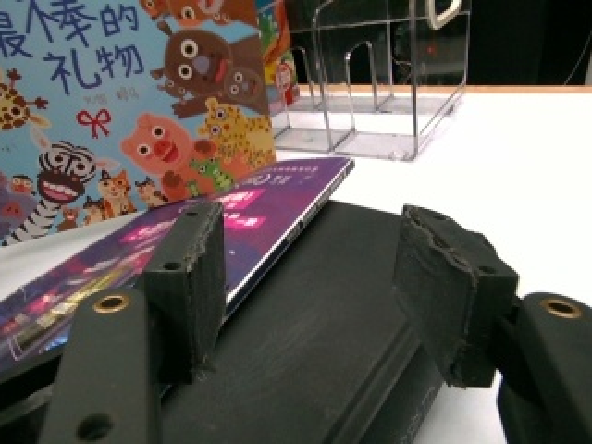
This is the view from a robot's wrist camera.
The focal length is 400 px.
need distance point (370, 320) to point (239, 332)
(A) 252 mm (B) 54 mm (C) 117 mm
B
need distance point (30, 197) to point (369, 106)
(A) 513 mm (B) 343 mm
B
need distance point (589, 89) to point (219, 148)
(A) 360 mm (B) 217 mm (C) 79 mm (D) 131 mm
A
Which object, point (370, 320) or point (369, 106), has more distance to the camera?
(A) point (370, 320) (B) point (369, 106)
B
Camera distance of point (239, 332)?
(A) 168 mm (B) 465 mm (C) 279 mm
A
Estimate the extra distance from the camera to point (219, 148) compared with point (502, 243).
(A) 94 mm (B) 173 mm (C) 316 mm (D) 52 mm
A
Which sits further from the lens, point (589, 89) or point (30, 197)?
(A) point (589, 89) (B) point (30, 197)
A
